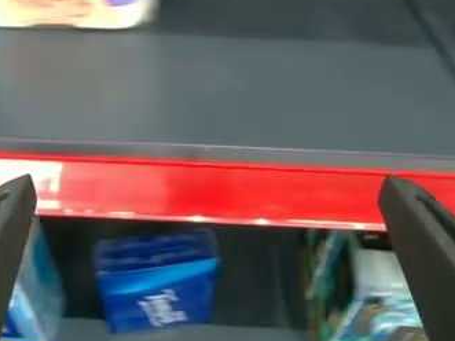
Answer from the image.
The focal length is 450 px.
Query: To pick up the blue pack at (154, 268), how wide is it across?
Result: My estimate is 5.4 inches.
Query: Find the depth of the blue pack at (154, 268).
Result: It's roughly 20.2 inches from the lens.
